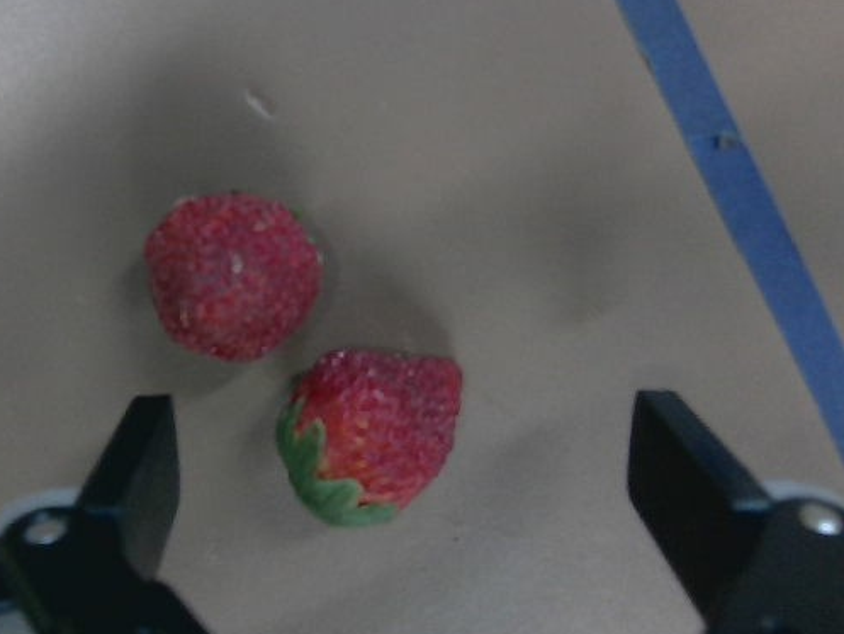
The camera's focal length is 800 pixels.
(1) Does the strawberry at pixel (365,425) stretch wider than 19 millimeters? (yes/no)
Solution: yes
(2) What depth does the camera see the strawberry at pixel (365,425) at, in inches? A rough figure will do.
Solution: 5 inches
